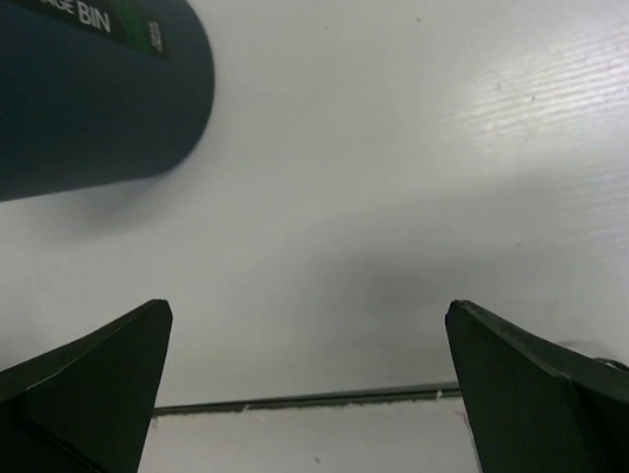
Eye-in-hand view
Depth comparison of point x=150, y=106 and the bin located at x=58, y=80: the farther is point x=150, y=106.
The real-world distance between point x=570, y=465 and the bin located at x=58, y=80 is approximately 10.0 inches.
The camera's distance to point x=93, y=206 comes out to 16.9 inches.
The camera's distance to point x=170, y=414 comes out to 17.1 inches.
Checking point x=552, y=361 against point x=255, y=346, the farther from the camera turns out to be point x=255, y=346.
